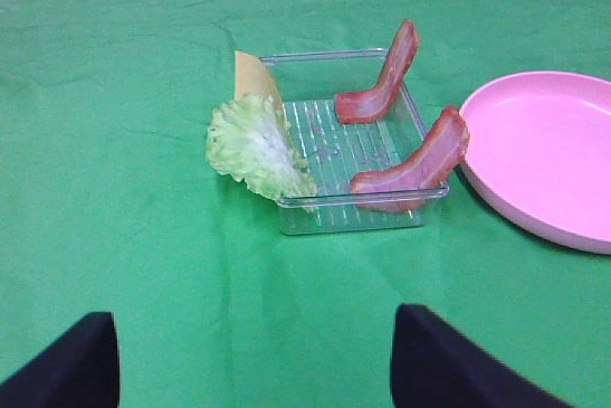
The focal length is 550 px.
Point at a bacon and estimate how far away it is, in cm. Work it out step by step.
Pixel: (366, 105)
Endpoints: (344, 122), (419, 39)
Size in the image = √((419 - 344)² + (122 - 39)²) = 112 px
Actual size ≈ 10.2 cm
Depth = focal length × actual size / size in the image = 550 × 10.2 / 112 = 50.1 cm
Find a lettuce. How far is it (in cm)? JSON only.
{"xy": [249, 148], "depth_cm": 43.5}
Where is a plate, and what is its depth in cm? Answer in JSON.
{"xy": [537, 159], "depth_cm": 50.0}
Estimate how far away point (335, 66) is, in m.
0.548
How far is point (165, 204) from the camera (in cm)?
47.3
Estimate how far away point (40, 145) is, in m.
0.522
